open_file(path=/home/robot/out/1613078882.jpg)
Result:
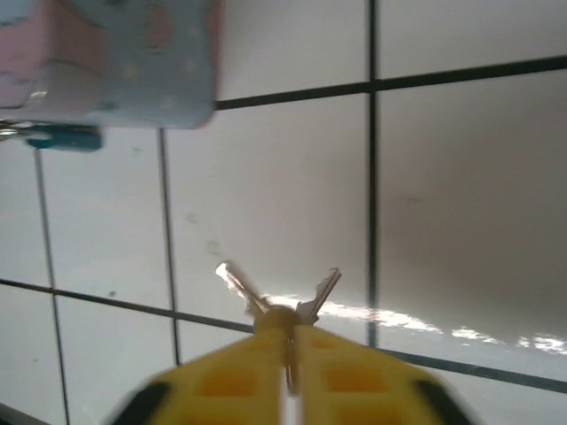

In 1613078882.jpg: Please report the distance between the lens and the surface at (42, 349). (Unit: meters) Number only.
0.233

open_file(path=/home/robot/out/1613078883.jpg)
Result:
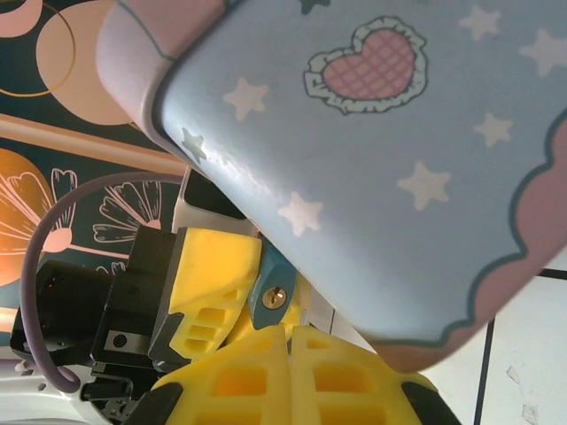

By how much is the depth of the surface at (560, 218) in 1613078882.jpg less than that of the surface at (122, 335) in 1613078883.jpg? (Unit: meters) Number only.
0.060

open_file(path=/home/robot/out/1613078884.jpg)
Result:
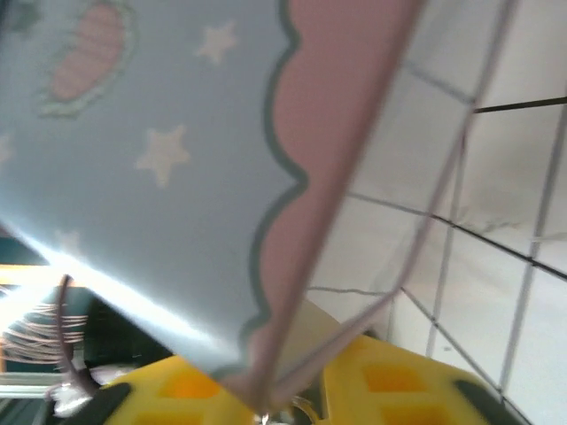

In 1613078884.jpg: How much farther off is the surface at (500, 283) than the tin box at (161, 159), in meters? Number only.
0.184

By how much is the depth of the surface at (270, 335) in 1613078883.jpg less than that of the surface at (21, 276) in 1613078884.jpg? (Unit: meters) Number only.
0.630

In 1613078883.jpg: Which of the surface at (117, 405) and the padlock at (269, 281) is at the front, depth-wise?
padlock at (269, 281)

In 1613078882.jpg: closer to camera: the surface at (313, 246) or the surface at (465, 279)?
surface at (465, 279)

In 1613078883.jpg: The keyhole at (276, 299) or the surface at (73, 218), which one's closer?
keyhole at (276, 299)

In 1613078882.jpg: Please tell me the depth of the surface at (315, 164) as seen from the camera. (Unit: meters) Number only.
0.137

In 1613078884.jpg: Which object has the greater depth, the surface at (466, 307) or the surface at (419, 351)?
surface at (419, 351)

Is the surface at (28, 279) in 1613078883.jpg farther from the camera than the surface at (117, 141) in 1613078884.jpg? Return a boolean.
true

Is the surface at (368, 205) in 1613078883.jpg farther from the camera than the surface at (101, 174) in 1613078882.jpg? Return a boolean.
false

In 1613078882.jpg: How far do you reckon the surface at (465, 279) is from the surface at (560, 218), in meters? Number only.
0.033

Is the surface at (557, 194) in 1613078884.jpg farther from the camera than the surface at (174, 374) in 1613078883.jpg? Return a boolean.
true

